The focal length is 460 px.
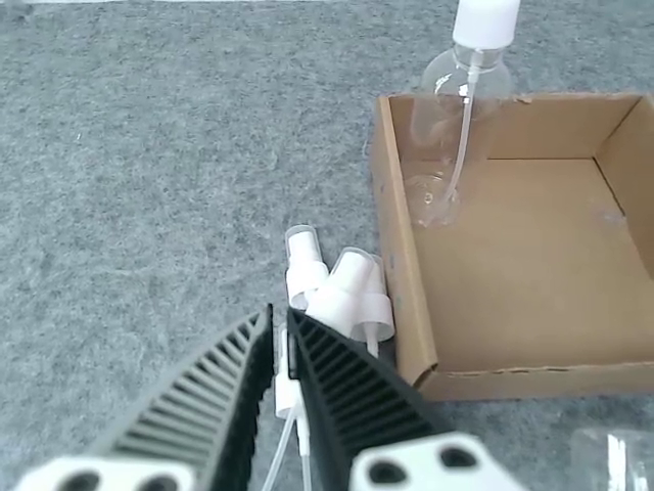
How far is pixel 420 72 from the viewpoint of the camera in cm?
39.4

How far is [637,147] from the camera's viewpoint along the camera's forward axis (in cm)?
29.2

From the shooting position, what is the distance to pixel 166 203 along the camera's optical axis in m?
0.295

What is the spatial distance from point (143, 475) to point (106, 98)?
1.134 feet

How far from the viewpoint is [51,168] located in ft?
1.011

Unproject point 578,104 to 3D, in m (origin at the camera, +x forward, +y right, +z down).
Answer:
(0.294, 0.160, -0.092)

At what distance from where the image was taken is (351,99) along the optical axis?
1.203 ft

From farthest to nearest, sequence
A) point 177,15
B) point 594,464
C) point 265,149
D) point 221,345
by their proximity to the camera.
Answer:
point 177,15 > point 265,149 > point 594,464 > point 221,345

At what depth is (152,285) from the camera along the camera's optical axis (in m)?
0.261

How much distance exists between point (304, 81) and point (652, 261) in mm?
277

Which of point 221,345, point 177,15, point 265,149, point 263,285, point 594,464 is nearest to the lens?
point 221,345

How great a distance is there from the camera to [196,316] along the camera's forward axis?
0.251 m

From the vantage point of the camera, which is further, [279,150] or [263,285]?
[279,150]

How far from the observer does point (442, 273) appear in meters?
0.276

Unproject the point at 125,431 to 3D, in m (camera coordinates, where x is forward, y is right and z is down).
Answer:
(0.083, -0.036, 0.032)

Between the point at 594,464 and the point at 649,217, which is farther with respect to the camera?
the point at 649,217

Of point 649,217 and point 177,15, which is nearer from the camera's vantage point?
point 649,217

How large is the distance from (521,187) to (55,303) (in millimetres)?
295

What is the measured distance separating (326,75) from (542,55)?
0.650 ft

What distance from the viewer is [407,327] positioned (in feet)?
0.699

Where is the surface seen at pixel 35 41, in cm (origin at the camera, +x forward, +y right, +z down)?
(38.8, -24.6, -17.5)

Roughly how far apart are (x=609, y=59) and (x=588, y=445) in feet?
1.170

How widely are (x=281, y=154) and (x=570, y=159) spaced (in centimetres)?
20.5
